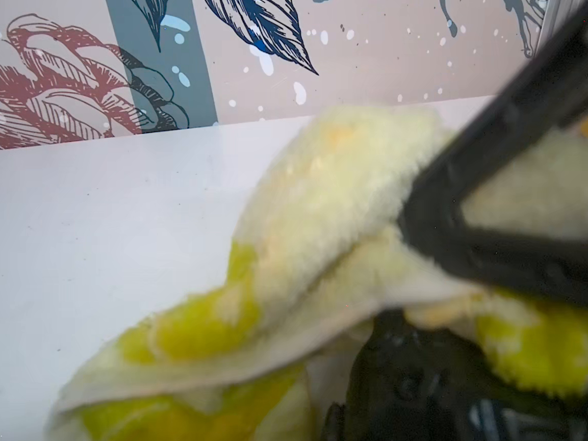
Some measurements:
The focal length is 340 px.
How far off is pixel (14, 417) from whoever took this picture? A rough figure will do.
About 6in.
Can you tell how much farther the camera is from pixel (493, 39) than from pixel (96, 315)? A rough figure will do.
Just about 14in.
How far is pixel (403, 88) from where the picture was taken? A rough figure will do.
Close to 21in.
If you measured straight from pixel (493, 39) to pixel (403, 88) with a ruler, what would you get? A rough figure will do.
Estimated: 7in.
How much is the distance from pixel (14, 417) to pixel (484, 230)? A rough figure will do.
Roughly 7in.
